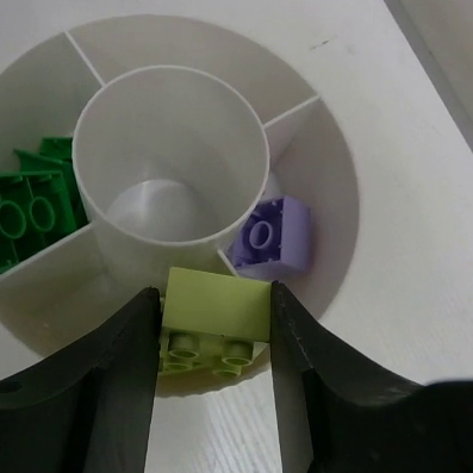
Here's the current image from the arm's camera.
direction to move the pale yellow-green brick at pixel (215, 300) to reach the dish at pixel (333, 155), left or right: right
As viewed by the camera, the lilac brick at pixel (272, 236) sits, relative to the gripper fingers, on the right.
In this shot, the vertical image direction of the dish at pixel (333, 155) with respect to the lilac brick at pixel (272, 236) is up.
